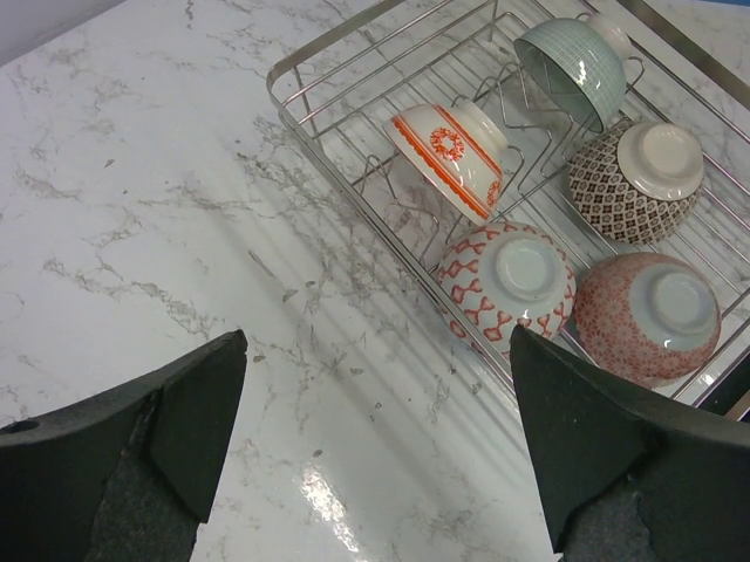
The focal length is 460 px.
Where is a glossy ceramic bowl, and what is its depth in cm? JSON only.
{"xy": [506, 274], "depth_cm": 33.8}
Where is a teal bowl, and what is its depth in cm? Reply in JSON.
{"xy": [566, 57], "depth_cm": 35.4}
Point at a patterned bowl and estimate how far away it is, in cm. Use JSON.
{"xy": [636, 178], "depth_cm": 37.3}
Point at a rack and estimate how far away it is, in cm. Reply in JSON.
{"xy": [451, 49], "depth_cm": 50.2}
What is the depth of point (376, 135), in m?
0.469
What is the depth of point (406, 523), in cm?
36.4
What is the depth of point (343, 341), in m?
0.405
